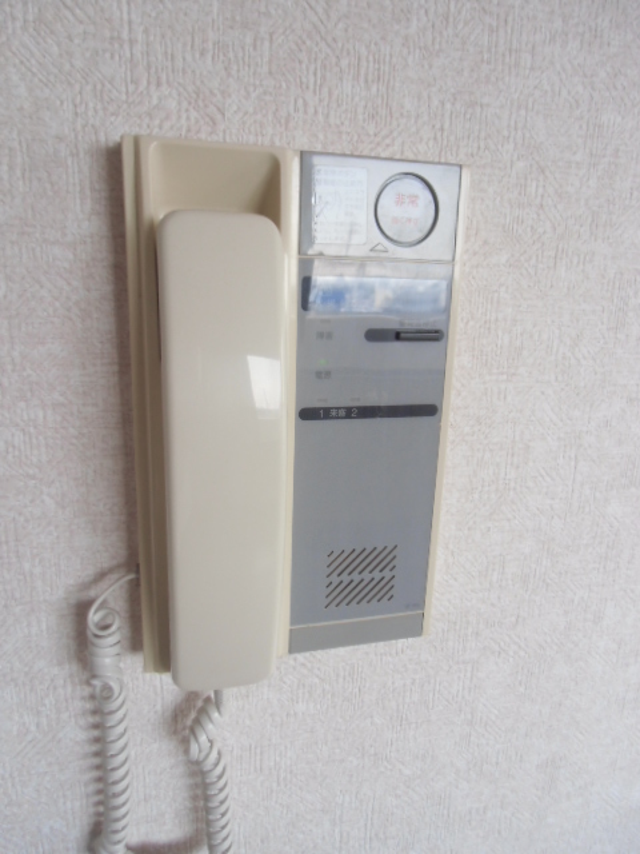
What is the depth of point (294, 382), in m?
0.23
